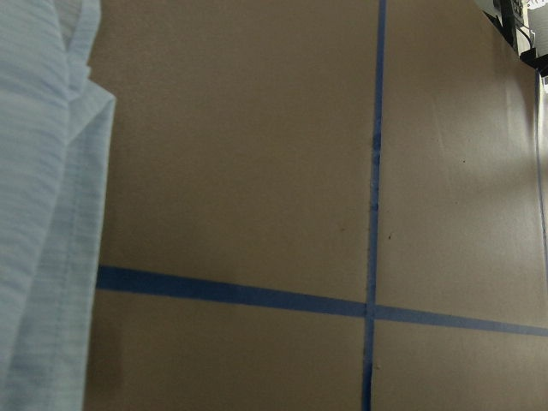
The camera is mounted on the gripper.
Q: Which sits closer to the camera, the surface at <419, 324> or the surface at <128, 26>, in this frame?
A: The surface at <128, 26>.
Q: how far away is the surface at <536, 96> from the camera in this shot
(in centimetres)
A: Roughly 63.9 centimeters.
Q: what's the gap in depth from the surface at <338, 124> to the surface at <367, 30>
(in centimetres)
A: Roughly 4.5 centimeters.
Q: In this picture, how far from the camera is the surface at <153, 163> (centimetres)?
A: Roughly 18.8 centimeters.
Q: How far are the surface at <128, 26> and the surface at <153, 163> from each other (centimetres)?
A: Roughly 6.7 centimeters.
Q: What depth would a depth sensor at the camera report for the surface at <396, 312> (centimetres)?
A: Roughly 30.1 centimeters.
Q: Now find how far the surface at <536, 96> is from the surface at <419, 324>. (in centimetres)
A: Roughly 52.0 centimeters.
